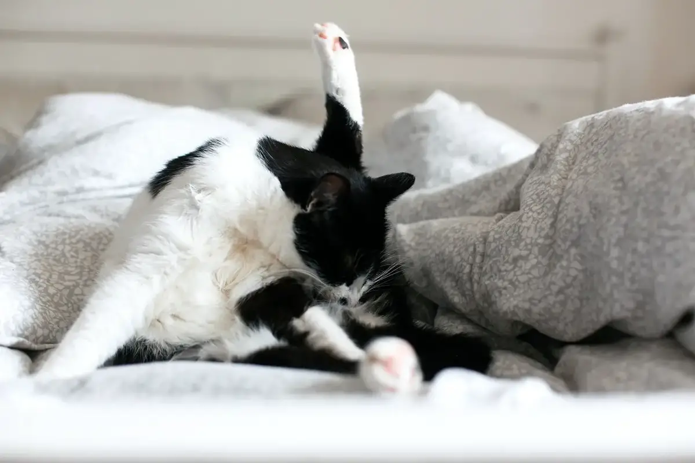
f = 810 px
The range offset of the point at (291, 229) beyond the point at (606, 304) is 0.136 metres.
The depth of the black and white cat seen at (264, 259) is 0.840 metres.
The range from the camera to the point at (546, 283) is 0.745 metres.
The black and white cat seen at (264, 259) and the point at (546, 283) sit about 0.284 metres from each other.
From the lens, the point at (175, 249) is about 0.803 metres away.
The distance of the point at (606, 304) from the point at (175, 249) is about 0.408 metres.
